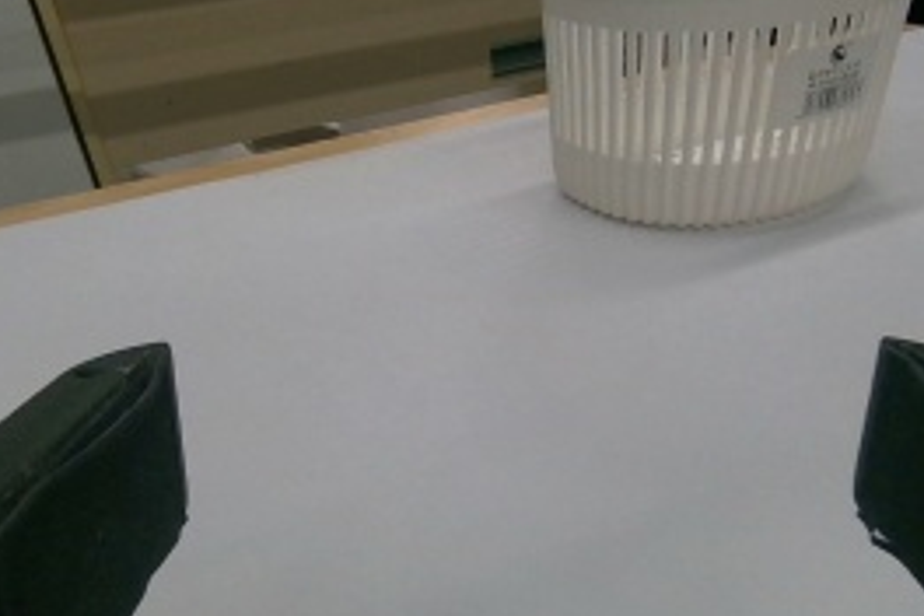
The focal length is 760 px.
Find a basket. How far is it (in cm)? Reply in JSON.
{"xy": [722, 33], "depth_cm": 27.1}
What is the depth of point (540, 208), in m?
0.356
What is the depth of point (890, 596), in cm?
16.4
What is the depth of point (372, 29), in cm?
144.0
